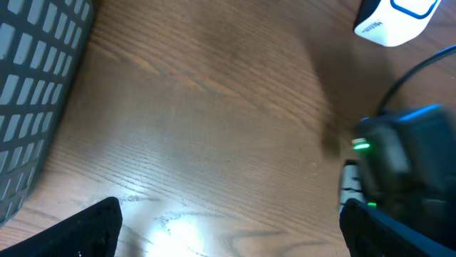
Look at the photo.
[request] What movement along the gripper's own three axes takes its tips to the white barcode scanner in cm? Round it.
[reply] 25 to the right / 7 up / 32 forward
